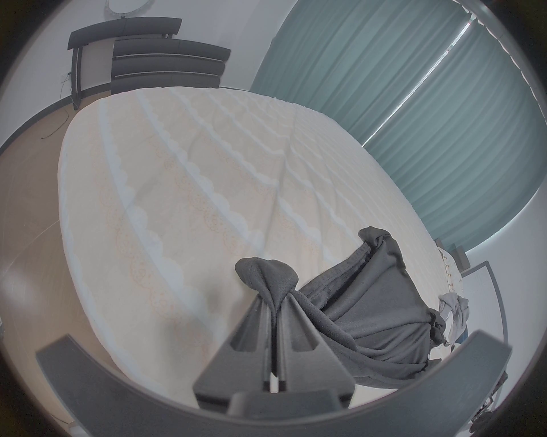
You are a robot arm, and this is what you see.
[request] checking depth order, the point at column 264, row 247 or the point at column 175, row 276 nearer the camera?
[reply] point at column 175, row 276
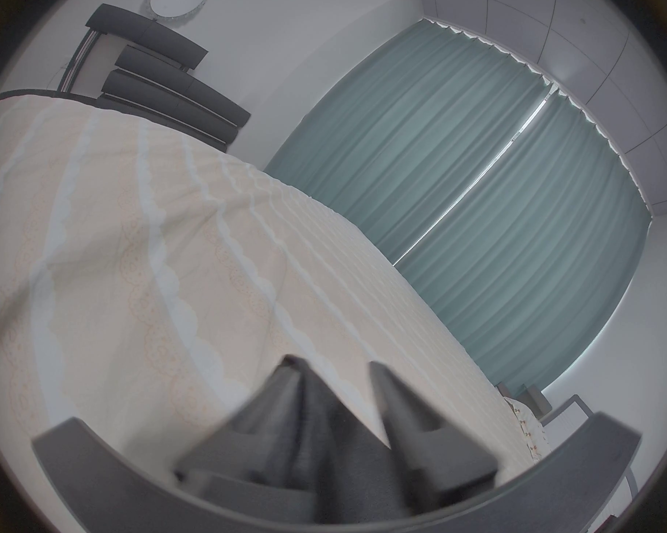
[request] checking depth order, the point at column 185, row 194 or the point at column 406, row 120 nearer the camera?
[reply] point at column 185, row 194
